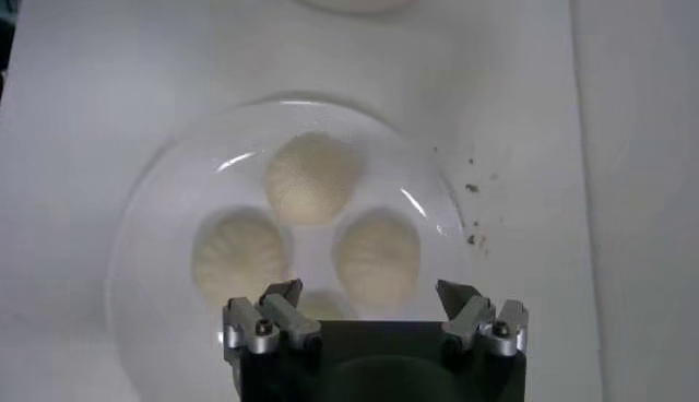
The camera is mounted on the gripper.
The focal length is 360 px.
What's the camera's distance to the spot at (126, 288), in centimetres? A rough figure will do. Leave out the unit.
30
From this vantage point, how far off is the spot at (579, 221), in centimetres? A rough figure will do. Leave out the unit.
41
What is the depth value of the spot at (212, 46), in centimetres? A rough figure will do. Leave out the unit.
36
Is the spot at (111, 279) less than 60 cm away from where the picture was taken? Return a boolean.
True
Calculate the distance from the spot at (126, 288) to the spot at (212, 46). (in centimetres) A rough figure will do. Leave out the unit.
24
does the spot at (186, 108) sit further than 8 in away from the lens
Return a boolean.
True
